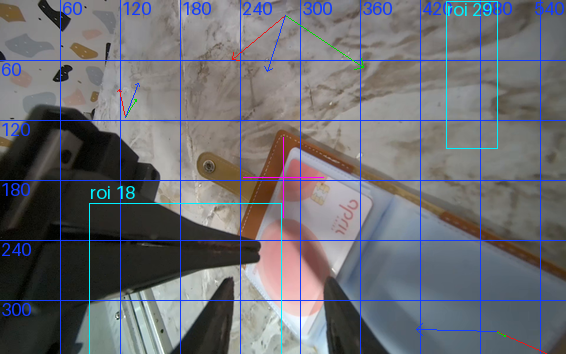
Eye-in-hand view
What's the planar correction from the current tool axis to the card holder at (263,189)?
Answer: Left 1.0 centimeters, up 1.3 centimeters
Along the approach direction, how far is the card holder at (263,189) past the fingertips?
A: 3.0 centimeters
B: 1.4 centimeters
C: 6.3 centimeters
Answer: C
